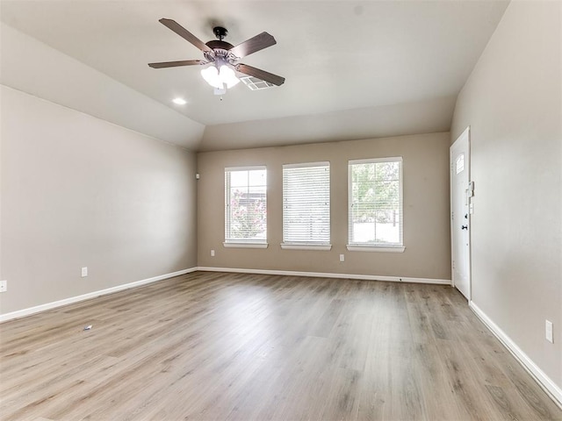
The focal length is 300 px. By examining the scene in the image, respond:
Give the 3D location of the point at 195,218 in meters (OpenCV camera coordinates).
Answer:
(-1.93, 0.19, 6.77)

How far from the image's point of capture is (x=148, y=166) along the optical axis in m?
5.46

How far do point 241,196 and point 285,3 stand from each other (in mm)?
4403

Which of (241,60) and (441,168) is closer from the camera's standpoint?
(241,60)

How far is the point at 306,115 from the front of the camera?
5.29 m

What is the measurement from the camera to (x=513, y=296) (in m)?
2.57

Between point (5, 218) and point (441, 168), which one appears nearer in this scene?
point (5, 218)

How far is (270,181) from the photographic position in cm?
636

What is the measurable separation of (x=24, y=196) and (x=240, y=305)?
293 cm

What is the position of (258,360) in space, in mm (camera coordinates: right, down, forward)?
(-181, 1211, 2432)

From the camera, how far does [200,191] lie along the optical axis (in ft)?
22.4

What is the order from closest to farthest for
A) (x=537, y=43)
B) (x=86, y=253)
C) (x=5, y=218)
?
(x=537, y=43)
(x=5, y=218)
(x=86, y=253)

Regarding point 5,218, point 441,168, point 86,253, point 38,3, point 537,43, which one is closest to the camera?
point 537,43

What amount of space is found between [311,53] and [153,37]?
1.63 meters

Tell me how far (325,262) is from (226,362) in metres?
3.78

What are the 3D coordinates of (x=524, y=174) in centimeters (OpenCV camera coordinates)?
(190, -28, 234)

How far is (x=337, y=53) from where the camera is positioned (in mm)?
3291

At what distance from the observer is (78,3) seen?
2.54 metres

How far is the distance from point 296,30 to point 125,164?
3579 mm

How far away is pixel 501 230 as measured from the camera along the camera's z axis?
2.79 metres

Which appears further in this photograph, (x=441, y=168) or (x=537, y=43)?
(x=441, y=168)

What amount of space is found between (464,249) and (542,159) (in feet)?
8.07

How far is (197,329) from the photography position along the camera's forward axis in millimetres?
3111
